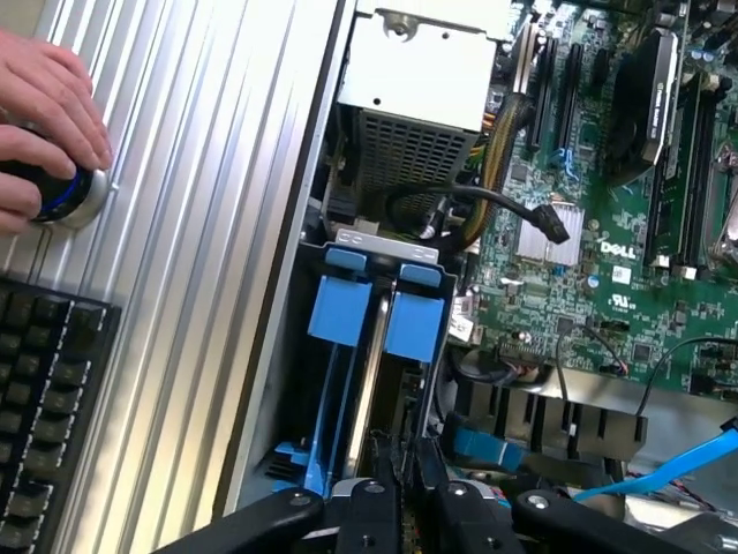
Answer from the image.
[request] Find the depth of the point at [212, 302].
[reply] About 13.8 inches
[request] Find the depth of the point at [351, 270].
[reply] About 8.0 inches
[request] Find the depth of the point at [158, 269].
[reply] About 13.9 inches
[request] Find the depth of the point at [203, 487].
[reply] About 13.1 inches
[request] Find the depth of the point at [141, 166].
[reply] About 14.3 inches
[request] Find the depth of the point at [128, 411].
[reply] About 13.3 inches
